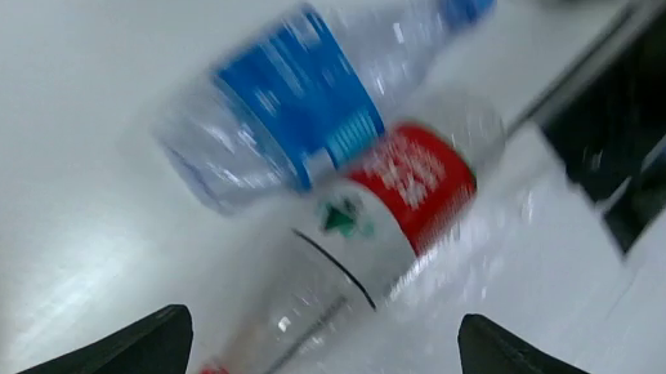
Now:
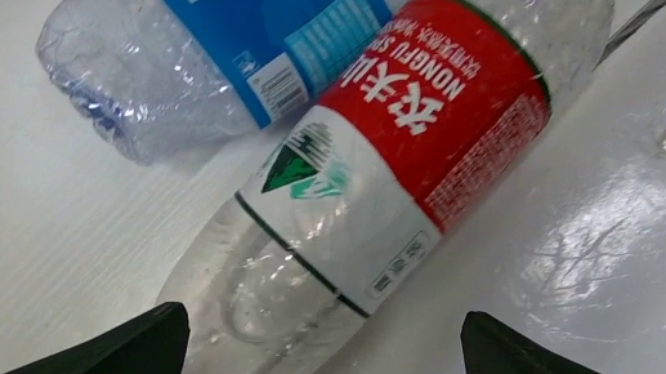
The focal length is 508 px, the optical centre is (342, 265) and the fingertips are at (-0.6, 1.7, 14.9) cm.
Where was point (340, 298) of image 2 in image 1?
[366, 297]
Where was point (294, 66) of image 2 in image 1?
[329, 155]
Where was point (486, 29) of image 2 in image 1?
[447, 146]
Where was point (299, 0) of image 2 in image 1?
[334, 116]
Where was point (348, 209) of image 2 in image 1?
[375, 245]
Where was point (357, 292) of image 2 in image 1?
[374, 293]
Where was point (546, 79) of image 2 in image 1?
[476, 178]
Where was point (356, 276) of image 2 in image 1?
[376, 284]
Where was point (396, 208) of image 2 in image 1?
[400, 246]
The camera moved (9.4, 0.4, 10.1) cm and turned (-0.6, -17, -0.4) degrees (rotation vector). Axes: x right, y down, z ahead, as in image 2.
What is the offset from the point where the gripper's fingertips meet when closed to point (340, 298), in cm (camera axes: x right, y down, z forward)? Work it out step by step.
Match in image 1: (366, 297)
Lens distortion: small
With the camera's turn undone = (366, 297) rotated by (0.6, 17, 0.4) degrees = (524, 294)
Parallax in x = 524 - 340 = 184 px
Pixels from centre = 524 - 342 = 182 px
Depth = (focal length * move right - pixels from centre * move ahead) / parallax = (508 * 9.4 - 182 * 10.1) / 184 = (4775.2 - 1838.2) / 184 = 2937 / 184 = 16.0 cm
Right of the camera = (x - centre x) * depth / focal length = (340 - 342) * 16.0 / 508 = -0.1 cm
Down from the camera = (y - centre y) * depth / focal length = (298 - 265) * 16.0 / 508 = 1.0 cm
From the fingertips = (right, down, depth) - fingertips = (-0.1, 1.0, 16.0) - (-0.6, 1.7, 14.9) = (0.5, -0.7, 1.1) cm
Would closing now pinch that exact spot? maybe
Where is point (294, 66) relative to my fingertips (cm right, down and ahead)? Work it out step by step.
Match in image 1: (329, 155)
Lens distortion: small
With the camera's turn undone = (329, 155) rotated by (0.6, 17, 0.4) degrees = (484, 146)
Parallax in x = 484 - 294 = 190 px
Pixels from centre = 484 - 342 = 142 px
Depth = (focal length * move right - pixels from centre * move ahead) / parallax = (508 * 9.4 - 142 * 10.1) / 190 = (4775.2 - 1434.2) / 190 = 3341 / 190 = 17.6 cm
Right of the camera = (x - centre x) * depth / focal length = (294 - 342) * 17.6 / 508 = -1.7 cm
Down from the camera = (y - centre y) * depth / focal length = (66 - 265) * 17.6 / 508 = -6.9 cm
From the fingertips = (right, down, depth) - fingertips = (-1.7, -6.9, 17.6) - (-0.6, 1.7, 14.9) = (-1.1, -8.6, 2.7) cm
Would closing now pinch that exact spot? no
